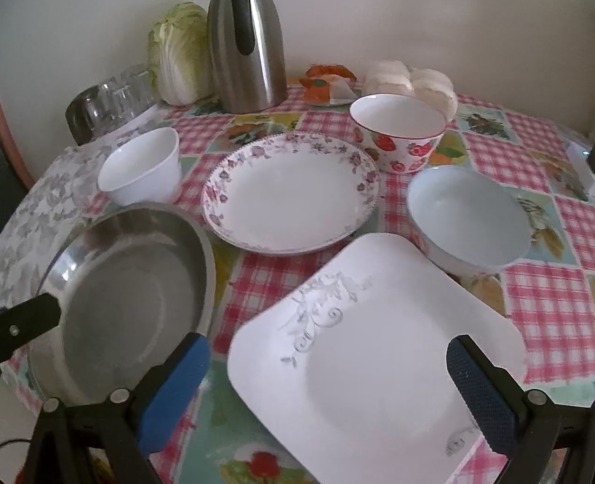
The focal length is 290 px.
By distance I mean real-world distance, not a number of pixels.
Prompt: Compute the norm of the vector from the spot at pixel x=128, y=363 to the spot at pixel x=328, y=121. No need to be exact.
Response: 393 millimeters

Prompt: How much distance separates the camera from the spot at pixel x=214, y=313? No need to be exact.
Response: 226 millimeters

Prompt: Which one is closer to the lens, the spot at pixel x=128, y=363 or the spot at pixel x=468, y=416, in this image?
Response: the spot at pixel x=468, y=416

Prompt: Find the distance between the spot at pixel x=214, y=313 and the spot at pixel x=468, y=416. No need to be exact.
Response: 208 millimeters

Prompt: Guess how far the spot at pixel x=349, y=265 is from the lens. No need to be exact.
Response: 214 millimeters

